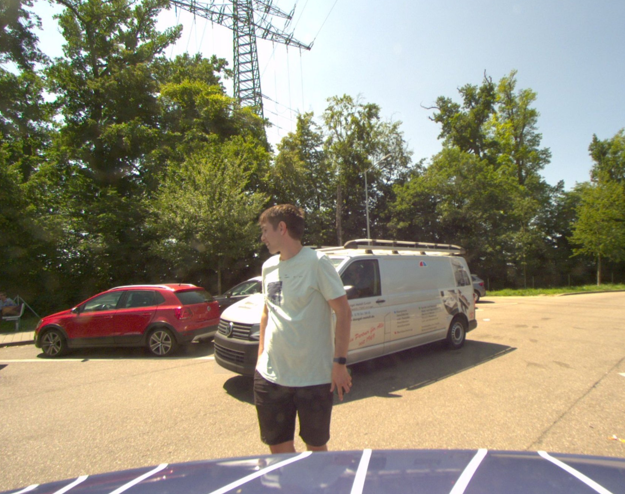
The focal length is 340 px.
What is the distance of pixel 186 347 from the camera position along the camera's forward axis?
7200mm

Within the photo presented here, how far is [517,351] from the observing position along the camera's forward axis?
6316 mm

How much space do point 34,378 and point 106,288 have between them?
54.9ft

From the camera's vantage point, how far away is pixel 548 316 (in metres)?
10.9

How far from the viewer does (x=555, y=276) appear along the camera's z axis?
103ft

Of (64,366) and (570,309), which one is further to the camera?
(570,309)

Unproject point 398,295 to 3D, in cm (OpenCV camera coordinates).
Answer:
(145, 80, 536)

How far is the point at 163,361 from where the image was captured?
722 cm

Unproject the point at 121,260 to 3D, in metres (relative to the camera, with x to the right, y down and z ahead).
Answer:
(-10.53, 0.88, 21.68)

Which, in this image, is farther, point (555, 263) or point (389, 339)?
point (555, 263)

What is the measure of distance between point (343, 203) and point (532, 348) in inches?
922

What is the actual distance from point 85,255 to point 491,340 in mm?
22421

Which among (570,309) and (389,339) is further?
(570,309)

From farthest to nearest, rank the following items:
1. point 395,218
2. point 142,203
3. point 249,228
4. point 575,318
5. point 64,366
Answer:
point 395,218, point 142,203, point 249,228, point 575,318, point 64,366

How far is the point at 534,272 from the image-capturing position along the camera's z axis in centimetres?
3133

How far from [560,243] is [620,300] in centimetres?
1853

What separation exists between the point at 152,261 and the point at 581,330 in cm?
2193

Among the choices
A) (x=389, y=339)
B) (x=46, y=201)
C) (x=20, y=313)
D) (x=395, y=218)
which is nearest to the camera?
(x=389, y=339)

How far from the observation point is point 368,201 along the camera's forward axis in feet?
99.9

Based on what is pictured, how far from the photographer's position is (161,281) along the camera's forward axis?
22.8m

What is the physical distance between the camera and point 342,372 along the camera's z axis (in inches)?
70.8

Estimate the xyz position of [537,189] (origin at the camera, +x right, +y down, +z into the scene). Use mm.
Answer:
(23212, -5953, 32069)

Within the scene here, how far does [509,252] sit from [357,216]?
13.3 m
